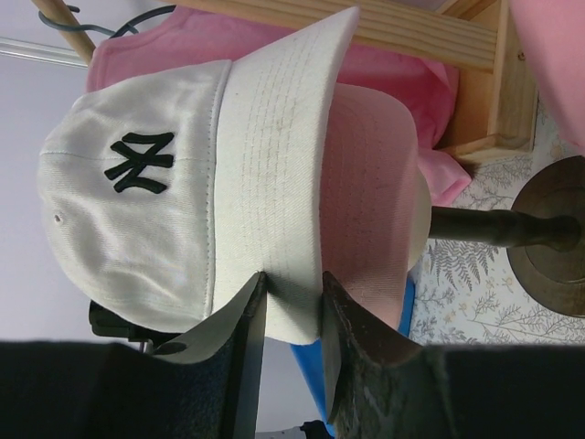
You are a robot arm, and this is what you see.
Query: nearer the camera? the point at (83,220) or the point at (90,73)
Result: I'd say the point at (83,220).
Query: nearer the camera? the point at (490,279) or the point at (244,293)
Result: I'd say the point at (244,293).
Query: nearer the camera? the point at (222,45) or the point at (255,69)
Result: I'd say the point at (255,69).
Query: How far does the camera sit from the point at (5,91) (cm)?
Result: The camera is 78.9 cm from the point at (5,91).
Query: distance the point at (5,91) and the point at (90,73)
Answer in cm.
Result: Approximately 61.2 cm.
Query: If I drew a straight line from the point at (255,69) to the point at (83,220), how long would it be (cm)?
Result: 10.6 cm or so.
